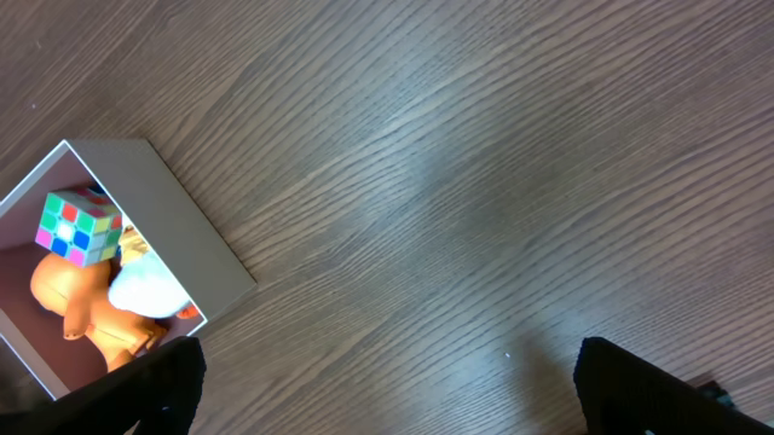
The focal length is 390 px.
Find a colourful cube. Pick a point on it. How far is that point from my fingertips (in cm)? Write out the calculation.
Where the fingertips would meet: pixel (382, 359), depth ≈ 9.5 cm
Colourful cube: pixel (79, 230), depth ≈ 37.2 cm
Forward = object depth - fingertip depth = 37.2 - 9.5 = 27.7 cm
Right of the fingertips ≈ -29.1 cm
Down from the fingertips ≈ -2.1 cm
Distance = √(forward² + right² + down²) = √(27.7² + (-29.1)² + (-2.1)²) = 40.2 cm
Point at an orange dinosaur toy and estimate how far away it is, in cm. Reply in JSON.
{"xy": [68, 285], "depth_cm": 38.7}
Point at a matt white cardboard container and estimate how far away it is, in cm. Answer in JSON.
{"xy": [116, 163], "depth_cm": 34.9}
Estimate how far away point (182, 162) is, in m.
0.406
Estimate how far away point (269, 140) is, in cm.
38.7
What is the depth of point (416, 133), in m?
0.364
